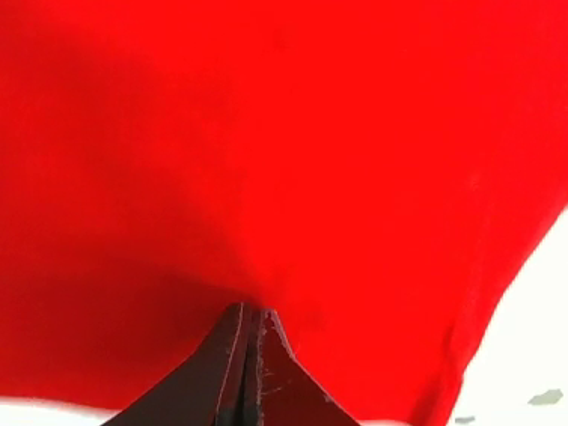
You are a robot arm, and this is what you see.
| true distance the red cloth @ <244, 112> to the spot at pixel <359, 160> | 32 millimetres. |
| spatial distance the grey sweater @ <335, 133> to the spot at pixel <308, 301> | No grey sweater in this image. |
